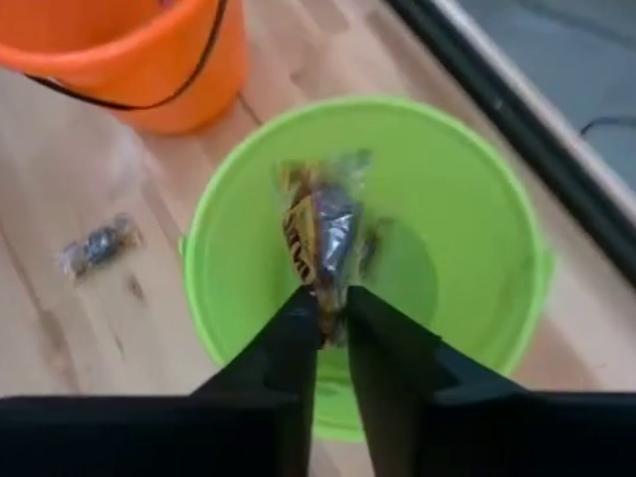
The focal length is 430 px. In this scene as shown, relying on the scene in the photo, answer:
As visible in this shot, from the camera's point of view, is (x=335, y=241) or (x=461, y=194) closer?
(x=335, y=241)

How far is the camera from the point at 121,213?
0.316 metres

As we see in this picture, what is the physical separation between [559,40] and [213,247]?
140.9 centimetres

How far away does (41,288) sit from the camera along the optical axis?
30.7 cm

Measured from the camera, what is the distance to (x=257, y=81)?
33.4cm

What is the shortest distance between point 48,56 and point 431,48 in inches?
10.02

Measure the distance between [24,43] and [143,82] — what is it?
0.087m

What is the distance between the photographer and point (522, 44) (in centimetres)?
126.0

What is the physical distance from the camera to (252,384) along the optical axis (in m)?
0.060

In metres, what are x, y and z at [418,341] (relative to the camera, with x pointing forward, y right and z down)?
(0.076, 0.017, 0.018)

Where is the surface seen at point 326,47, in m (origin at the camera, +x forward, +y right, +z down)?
(0.337, 0.006, -0.150)

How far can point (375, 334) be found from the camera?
0.262 ft

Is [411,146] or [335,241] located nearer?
[335,241]

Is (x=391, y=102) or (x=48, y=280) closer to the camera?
(x=391, y=102)

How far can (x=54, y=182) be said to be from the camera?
327mm

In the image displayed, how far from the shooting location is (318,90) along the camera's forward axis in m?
0.328

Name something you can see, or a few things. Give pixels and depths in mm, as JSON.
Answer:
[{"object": "green bucket", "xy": [433, 266], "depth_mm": 284}, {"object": "small brown-and-yellow wrapped candy", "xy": [321, 229], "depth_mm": 109}]

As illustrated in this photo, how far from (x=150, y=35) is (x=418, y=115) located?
0.415 ft
